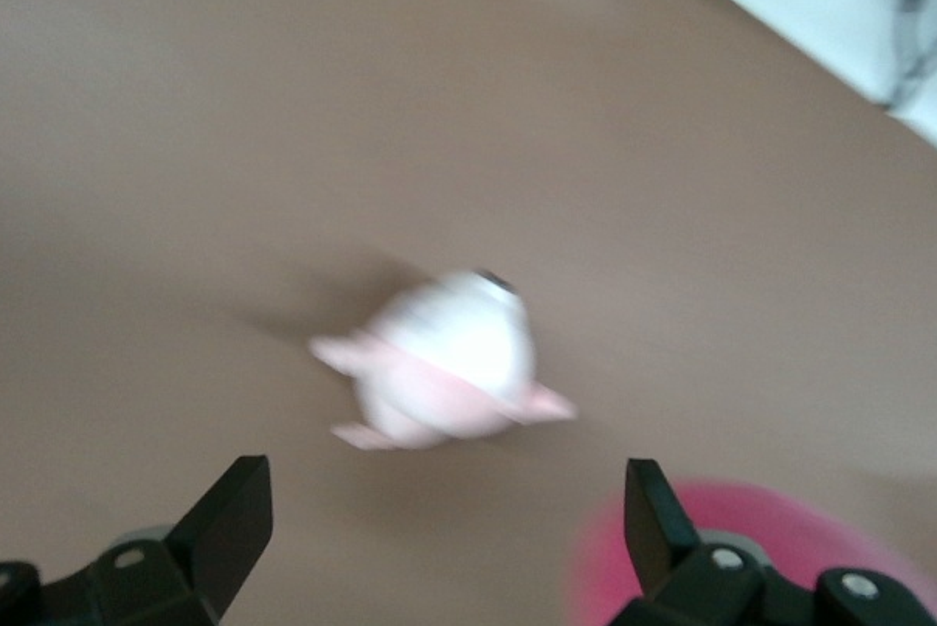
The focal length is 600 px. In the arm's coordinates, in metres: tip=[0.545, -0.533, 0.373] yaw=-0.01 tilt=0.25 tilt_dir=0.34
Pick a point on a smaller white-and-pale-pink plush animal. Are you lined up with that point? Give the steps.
Smaller white-and-pale-pink plush animal: pixel (441, 364)
Going straight down, the gripper lands at: (389, 362)
Gap right in the picture ≈ 0.032 m
Gap up in the picture ≈ -0.001 m
Picture right, in the arm's axes = (cos(yaw), sin(yaw)) = (cos(-0.01), sin(-0.01)) = (1.000, -0.010)
Picture up, in the arm's axes = (-sin(yaw), cos(yaw)) = (0.010, 1.000)
Move = gap right * picture right + gap up * picture up = 0.032 * (1.000, -0.010) + (-0.001) * (0.010, 1.000) = (0.032, -0.001) m
Goal = tip + move = (0.545, -0.533) + (0.032, -0.001) = (0.577, -0.534) m
Distance to move = sqrt(0.032^2 + (-0.001)^2) = 0.032 m
Lined up (within 0.02 m)? 0.032 >= 0.02, so no
